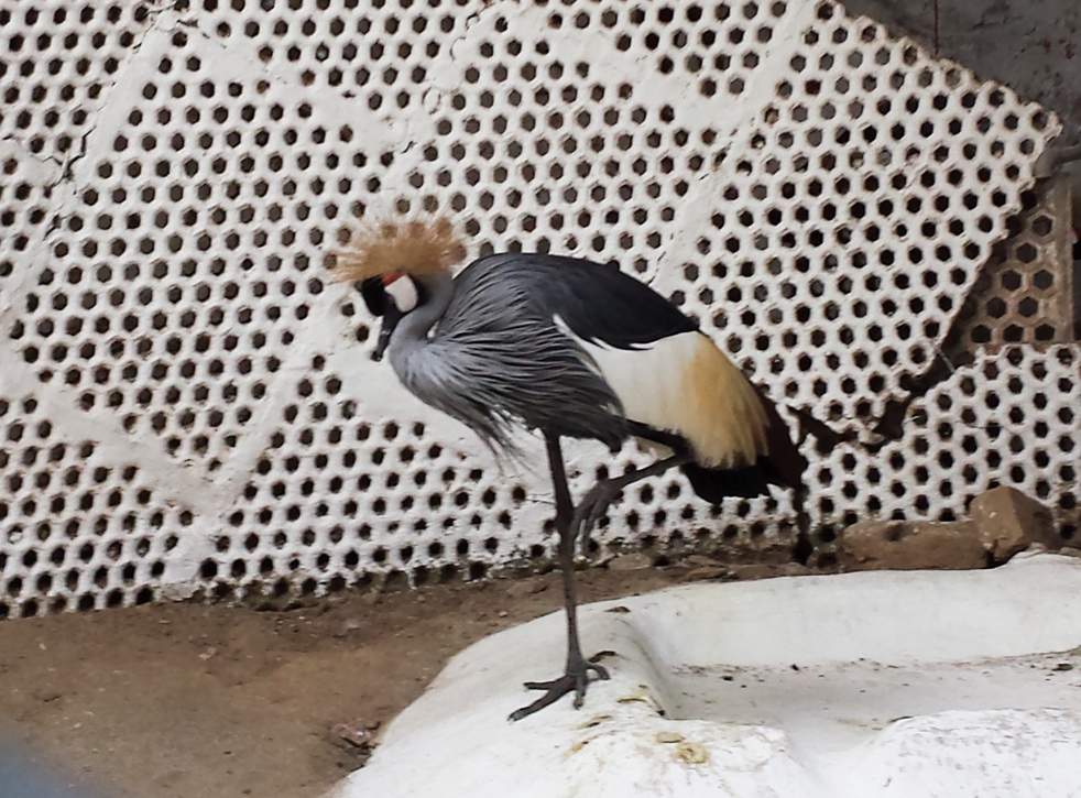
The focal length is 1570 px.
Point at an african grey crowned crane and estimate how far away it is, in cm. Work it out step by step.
Position in the image: (565, 378)
Endpoints: (353, 241), (798, 488)
Size in pixels = sqrt((798 - 353)^2 + (488 - 241)^2) = 509 px
Actual size: about 73.7 cm
Distance = focal length * actual size / size in pixels = 1570 * 73.7 / 509 = 227.3 cm
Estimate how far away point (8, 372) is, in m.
3.314
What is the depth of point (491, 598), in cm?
322.9
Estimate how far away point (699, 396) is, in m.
2.288
